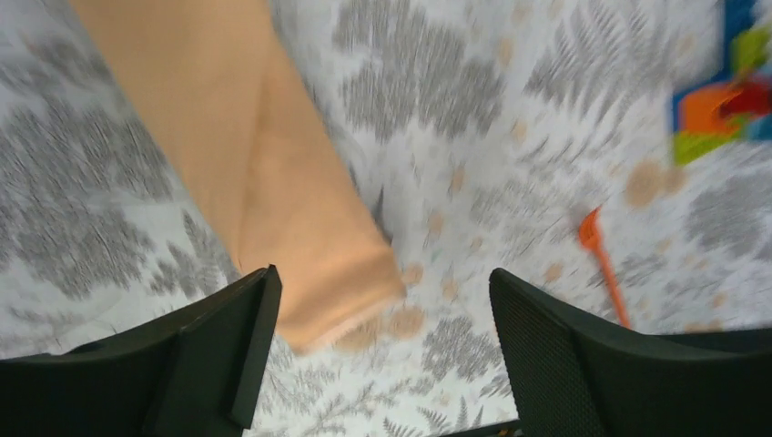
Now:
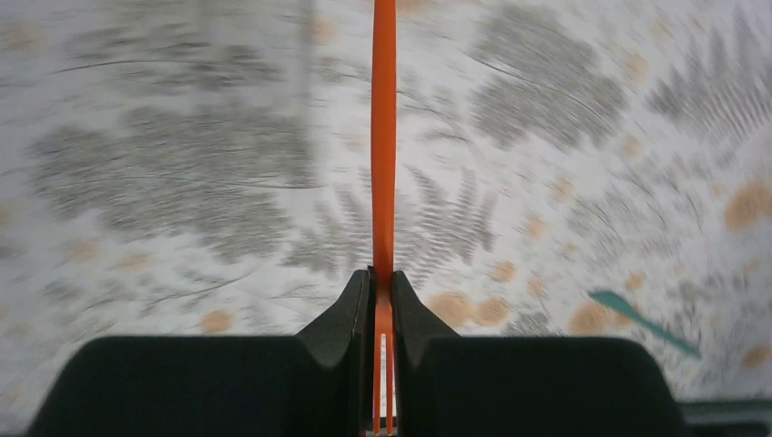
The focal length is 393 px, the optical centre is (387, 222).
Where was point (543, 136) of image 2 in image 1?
[424, 125]
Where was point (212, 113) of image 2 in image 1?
[34, 123]
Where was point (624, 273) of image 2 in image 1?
[541, 263]
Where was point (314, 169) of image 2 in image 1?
[172, 179]
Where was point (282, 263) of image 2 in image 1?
[150, 291]
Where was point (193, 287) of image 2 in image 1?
[37, 332]
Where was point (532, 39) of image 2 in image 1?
[391, 28]
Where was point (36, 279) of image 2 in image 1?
out of view
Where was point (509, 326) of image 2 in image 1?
[428, 336]
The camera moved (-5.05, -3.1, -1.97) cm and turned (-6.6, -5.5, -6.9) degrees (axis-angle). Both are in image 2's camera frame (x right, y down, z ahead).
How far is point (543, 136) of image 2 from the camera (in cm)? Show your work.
Match in image 1: (424, 125)
Lens distortion: small
With the camera's turn undone = (424, 125) rotated by (6.6, 5.5, 6.9) degrees = (479, 81)
Parallax in x = 479 - 543 = -64 px
Pixels from centre = 479 - 387 = 92 px
Depth = (focal length * move right - pixels from centre * move ahead) / parallax = (393 * (-5.05) - 92 * (-1.97)) / (-64) = (-1984.65 - (-181.24)) / (-64) = -1803.41 / (-64) = 28.2 cm
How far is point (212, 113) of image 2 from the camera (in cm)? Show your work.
Match in image 1: (34, 123)
Lens distortion: small
With the camera's turn undone = (34, 123) rotated by (6.6, 5.5, 6.9) degrees = (101, 44)
Parallax in x = 101 - 212 = -111 px
Pixels from centre = 101 - 387 = -286 px
Depth = (focal length * move right - pixels from centre * move ahead) / parallax = (393 * (-5.05) - (-286) * (-1.97)) / (-111) = (-1984.65 - 563.42) / (-111) = -2548.07 / (-111) = 23.0 cm
